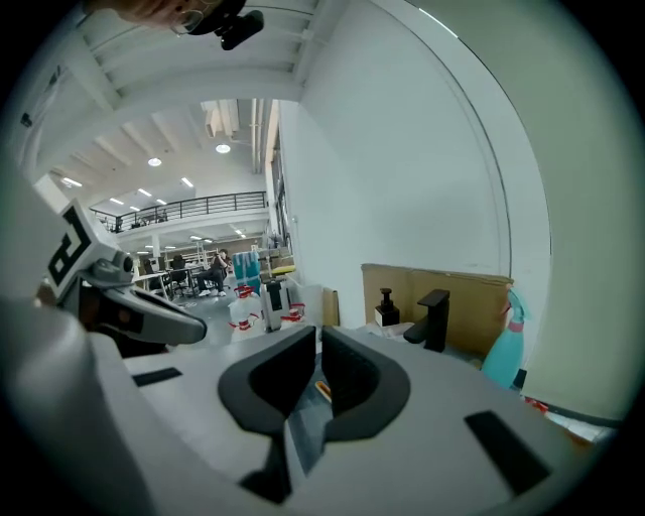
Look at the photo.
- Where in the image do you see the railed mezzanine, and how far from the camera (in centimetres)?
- (191, 210), 457.5 cm
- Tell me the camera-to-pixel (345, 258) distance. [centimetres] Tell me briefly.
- That's 92.5 cm.
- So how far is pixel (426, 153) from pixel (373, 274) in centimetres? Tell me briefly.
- Looks like 51.8 cm.
